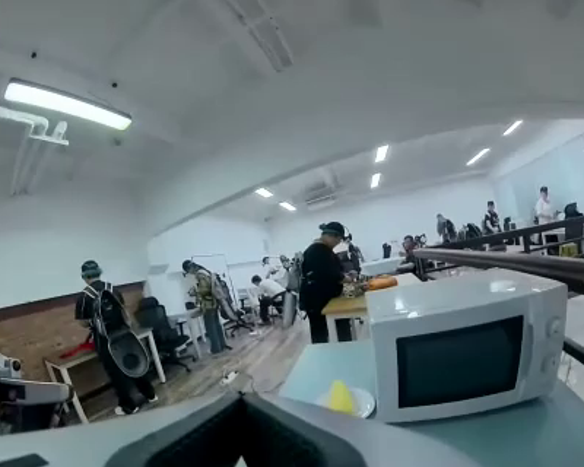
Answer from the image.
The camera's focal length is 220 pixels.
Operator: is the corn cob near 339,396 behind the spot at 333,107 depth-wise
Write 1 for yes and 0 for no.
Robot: 0
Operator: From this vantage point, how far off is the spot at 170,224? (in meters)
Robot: 2.962m
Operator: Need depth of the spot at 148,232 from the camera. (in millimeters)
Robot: 3096mm
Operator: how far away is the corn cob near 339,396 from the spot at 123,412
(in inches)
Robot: 93.2in
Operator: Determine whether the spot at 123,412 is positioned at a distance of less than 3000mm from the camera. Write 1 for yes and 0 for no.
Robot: 1
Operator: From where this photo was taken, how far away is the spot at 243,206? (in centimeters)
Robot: 618.5cm
